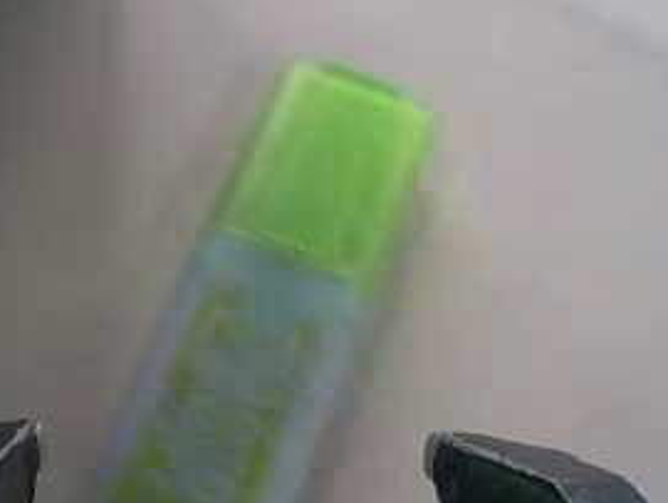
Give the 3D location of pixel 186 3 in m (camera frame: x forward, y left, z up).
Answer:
(0.170, 0.025, 0.042)

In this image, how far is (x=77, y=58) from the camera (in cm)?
16.1

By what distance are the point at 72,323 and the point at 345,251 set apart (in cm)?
4.1

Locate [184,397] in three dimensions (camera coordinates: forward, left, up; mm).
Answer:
(132, 20, -20)

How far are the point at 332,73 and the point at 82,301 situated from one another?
56 mm

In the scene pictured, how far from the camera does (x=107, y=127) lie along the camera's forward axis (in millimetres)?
155

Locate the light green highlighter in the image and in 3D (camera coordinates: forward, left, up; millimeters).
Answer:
[238,424], at (132, 13, -24)

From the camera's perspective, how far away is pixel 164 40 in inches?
6.51

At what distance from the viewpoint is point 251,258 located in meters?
0.14

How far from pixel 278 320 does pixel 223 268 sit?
11 millimetres

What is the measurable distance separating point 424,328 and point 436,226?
1.8cm

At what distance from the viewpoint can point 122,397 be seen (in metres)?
0.13

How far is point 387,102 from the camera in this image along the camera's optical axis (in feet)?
0.53

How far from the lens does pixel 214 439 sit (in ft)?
0.43

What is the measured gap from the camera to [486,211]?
0.16 metres
